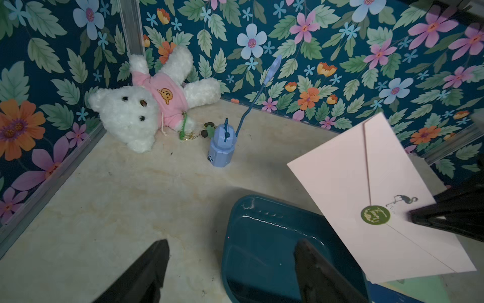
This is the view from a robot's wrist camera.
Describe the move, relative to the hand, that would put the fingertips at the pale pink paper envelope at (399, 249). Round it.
22 cm to the right / 12 cm down / 8 cm forward
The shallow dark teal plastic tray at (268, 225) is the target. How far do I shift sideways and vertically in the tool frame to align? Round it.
7 cm to the right / 21 cm down
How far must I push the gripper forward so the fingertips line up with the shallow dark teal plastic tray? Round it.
19 cm
